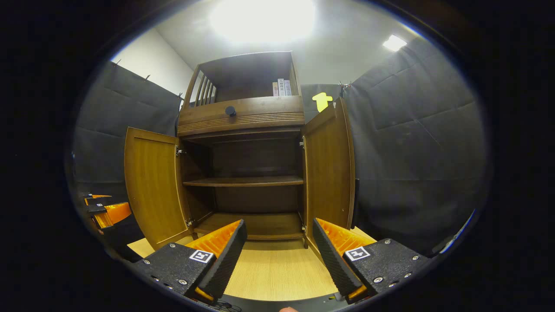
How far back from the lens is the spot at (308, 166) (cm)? 38.7
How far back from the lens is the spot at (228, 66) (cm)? 52.0
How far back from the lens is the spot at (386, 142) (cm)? 52.7
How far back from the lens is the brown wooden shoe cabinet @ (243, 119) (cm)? 40.8
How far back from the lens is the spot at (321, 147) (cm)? 30.2
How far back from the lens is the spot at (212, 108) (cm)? 41.1
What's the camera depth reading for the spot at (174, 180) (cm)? 37.6
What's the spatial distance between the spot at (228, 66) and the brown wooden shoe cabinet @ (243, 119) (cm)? 43.0
